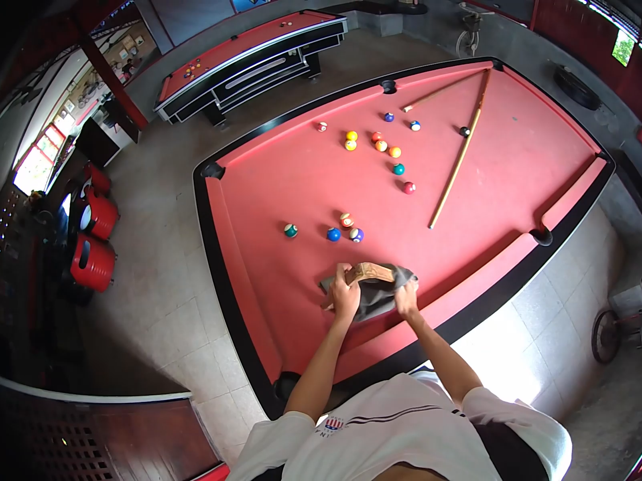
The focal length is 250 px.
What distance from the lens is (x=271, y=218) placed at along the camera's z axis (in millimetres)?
893

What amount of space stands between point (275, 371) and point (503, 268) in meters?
0.778

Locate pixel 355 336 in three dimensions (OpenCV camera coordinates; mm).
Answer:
(90, 264, 635)

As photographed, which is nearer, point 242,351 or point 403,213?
point 242,351

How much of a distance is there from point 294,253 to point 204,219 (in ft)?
1.422

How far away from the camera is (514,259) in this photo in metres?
0.618

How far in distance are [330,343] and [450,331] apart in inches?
13.82

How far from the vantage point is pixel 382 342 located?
62.7 centimetres

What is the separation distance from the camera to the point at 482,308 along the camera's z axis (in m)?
0.612

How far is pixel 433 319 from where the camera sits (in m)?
0.615

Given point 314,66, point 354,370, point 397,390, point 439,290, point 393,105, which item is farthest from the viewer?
point 314,66

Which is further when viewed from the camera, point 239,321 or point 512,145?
point 512,145

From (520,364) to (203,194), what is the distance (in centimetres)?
198.5

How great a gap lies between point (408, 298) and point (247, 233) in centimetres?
60.0

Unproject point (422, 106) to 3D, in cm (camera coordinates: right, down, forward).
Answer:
(46.9, -64.3, 97.3)

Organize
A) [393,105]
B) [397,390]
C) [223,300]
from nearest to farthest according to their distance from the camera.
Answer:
[397,390] → [223,300] → [393,105]

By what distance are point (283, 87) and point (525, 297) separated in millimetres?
2961

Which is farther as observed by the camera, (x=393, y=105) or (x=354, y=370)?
(x=393, y=105)

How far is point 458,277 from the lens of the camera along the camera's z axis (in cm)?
68.8

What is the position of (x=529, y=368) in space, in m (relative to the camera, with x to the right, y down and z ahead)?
(1.288, 0.814, 0.966)

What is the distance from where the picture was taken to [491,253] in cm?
67.9

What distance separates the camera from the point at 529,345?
3.351 ft

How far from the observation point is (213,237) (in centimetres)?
89.5
